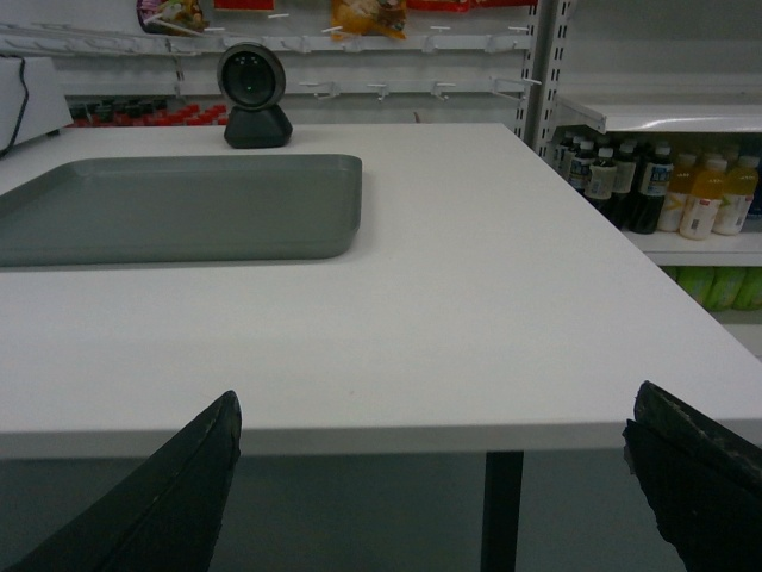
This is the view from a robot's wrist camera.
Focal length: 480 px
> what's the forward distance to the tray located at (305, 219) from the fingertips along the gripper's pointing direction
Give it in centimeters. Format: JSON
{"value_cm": 36.0}
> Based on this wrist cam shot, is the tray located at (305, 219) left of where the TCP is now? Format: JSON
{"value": true}
